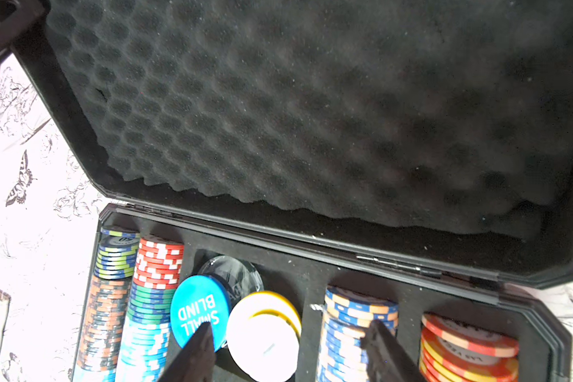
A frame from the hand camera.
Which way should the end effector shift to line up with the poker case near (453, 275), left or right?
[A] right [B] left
A
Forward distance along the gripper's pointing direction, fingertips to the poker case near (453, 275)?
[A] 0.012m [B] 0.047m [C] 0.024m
B
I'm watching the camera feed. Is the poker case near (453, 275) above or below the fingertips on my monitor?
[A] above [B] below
A
